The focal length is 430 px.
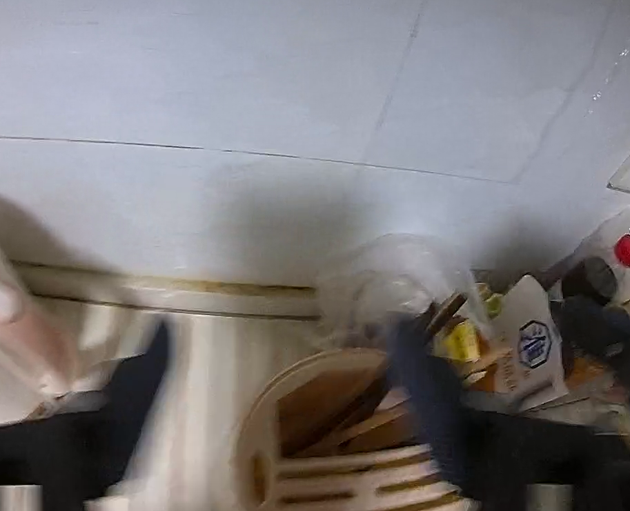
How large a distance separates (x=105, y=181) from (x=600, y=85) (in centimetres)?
39.3

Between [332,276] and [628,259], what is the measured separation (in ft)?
1.034

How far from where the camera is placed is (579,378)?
1.329 feet

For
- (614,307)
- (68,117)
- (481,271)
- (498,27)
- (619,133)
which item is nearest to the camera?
(498,27)

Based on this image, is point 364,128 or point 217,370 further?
point 217,370

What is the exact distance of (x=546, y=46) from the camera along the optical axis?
22.3 cm

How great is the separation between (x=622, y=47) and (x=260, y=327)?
0.440 meters

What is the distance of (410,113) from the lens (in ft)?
0.883

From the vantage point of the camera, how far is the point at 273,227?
1.198 ft

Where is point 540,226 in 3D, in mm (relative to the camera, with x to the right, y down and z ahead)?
(240, -25, 404)

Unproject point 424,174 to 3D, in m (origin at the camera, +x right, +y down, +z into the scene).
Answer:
(0.088, -0.062, 0.323)

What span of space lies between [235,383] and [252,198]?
20.5cm

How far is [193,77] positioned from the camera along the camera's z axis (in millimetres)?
230

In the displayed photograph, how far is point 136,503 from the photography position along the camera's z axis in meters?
0.330

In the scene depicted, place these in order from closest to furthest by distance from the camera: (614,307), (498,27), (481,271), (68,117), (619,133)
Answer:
(498,27), (68,117), (619,133), (614,307), (481,271)

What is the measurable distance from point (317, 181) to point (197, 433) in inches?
10.71

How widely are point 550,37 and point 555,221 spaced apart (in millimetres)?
233

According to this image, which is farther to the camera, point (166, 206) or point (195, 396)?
point (195, 396)

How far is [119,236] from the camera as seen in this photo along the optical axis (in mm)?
360

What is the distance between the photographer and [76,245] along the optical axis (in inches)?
14.47

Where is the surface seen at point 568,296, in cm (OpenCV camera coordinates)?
(28.5, 5.3, 41.3)

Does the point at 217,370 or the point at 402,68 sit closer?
the point at 402,68

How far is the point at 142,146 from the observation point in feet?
0.892
